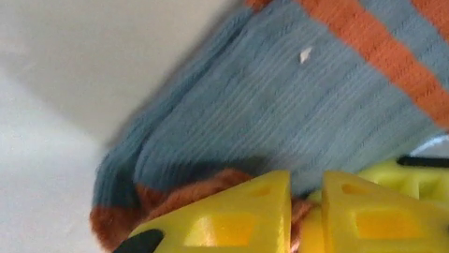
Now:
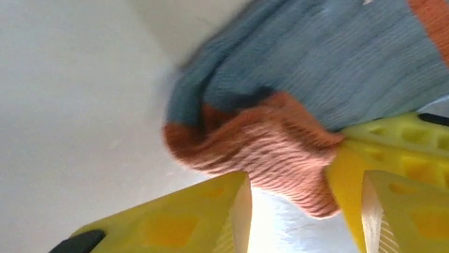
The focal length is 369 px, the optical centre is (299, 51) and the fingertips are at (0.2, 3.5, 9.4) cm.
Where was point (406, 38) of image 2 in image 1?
[365, 88]
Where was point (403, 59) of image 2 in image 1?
[369, 110]
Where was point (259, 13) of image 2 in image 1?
[180, 84]
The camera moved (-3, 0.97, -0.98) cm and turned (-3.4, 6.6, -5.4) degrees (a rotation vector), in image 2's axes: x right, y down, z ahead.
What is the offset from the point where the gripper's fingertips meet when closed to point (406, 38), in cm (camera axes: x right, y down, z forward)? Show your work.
Same point in image 1: (365, 88)
Lens distortion: small
Corrected for the turn = (365, 88) rotated by (3.4, -6.6, 5.4) degrees = (319, 70)
Shift in x = 319 - 406 = -87 px
Pixels from centre = 319 - 299 = 20 px
Depth = (focal length · move right - pixels from centre · move ahead) / shift = (369 · (-3) - 20 · (-0.98)) / (-87) = (-1107 - (-19.6)) / (-87) = -1087.4 / (-87) = 12.5 cm
Right of the camera = (x - centre x) · depth / focal length = (406 - 299) · 12.5 / 369 = 3.6 cm
Down from the camera = (y - centre y) · depth / focal length = (38 - 51) · 12.5 / 369 = -0.4 cm
From the fingertips = (right, down, depth) - fingertips = (3.6, -0.4, 12.5) - (0.2, 3.5, 9.4) = (3.4, -3.9, 3.1) cm
Is that point where the fingertips would close? no
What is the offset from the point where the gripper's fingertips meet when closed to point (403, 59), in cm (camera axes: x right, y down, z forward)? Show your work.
Same point in image 1: (369, 110)
Lens distortion: small
Corrected for the turn = (369, 110) rotated by (3.4, -6.6, 5.4) degrees = (321, 91)
Shift in x = 321 - 403 = -82 px
Pixels from centre = 321 - 299 = 22 px
Depth = (focal length · move right - pixels from centre · move ahead) / shift = (369 · (-3) - 22 · (-0.98)) / (-82) = (-1107 - (-21.56)) / (-82) = -1085.44 / (-82) = 13.2 cm
Right of the camera = (x - centre x) · depth / focal length = (403 - 299) · 13.2 / 369 = 3.7 cm
Down from the camera = (y - centre y) · depth / focal length = (59 - 51) · 13.2 / 369 = 0.3 cm
From the fingertips = (right, down, depth) - fingertips = (3.7, 0.3, 13.2) - (0.2, 3.5, 9.4) = (3.5, -3.2, 3.8) cm
Is that point where the fingertips would close? no
